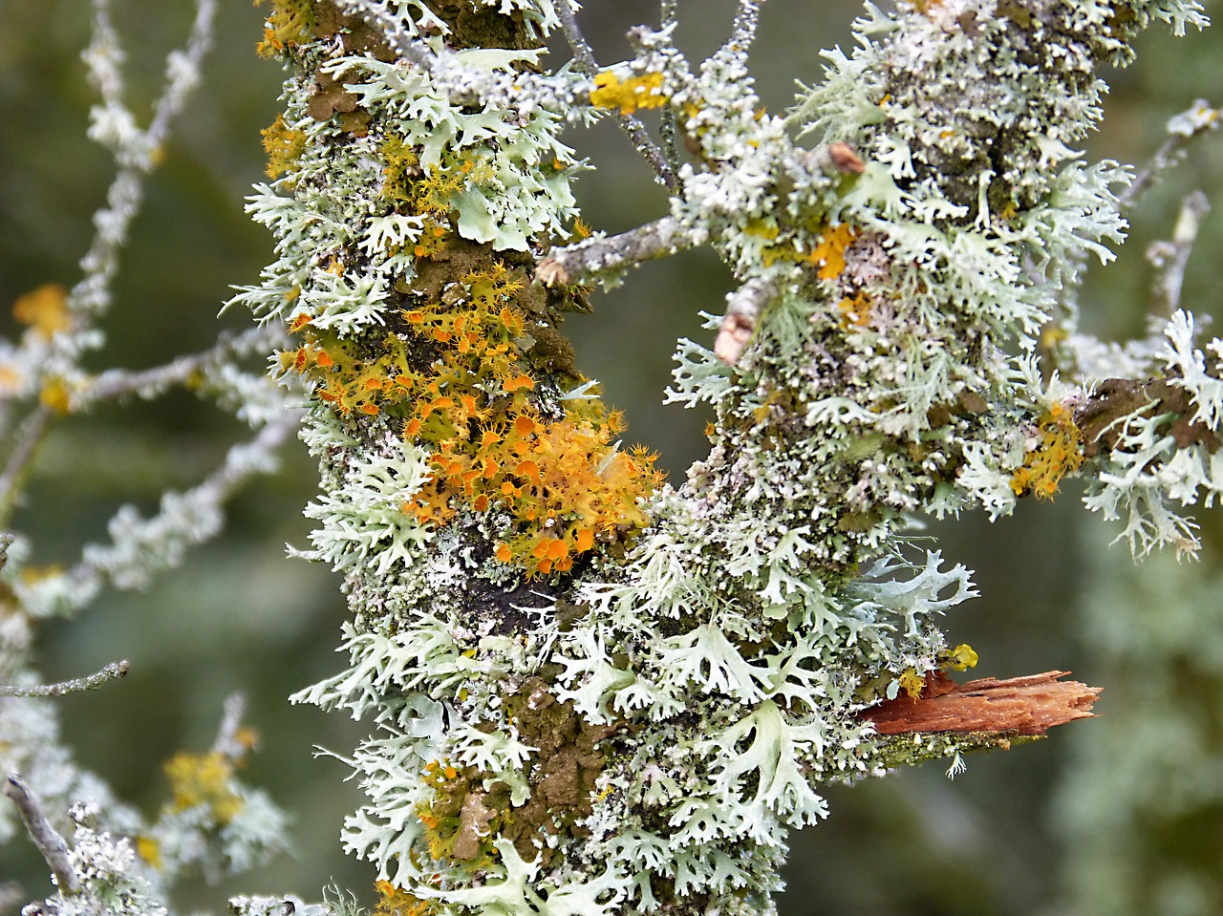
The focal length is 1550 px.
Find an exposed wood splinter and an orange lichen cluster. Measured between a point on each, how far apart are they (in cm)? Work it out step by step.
Exposed wood splinter: pixel (987, 706), depth ≈ 21.1 cm
Orange lichen cluster: pixel (485, 427), depth ≈ 21.7 cm
Offset in the image plane ≈ 7.9 cm
Depth offset = 21.7 − 21.1 = 0.6 cm
Straight-line distance = √(offset in the image plane² + depth offset²) = √(7.9² + 0.6²) = 7.9 cm
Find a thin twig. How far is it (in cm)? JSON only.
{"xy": [179, 518], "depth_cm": 32.2}
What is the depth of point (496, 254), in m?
0.219
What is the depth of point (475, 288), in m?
0.216
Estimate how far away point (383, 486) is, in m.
0.214
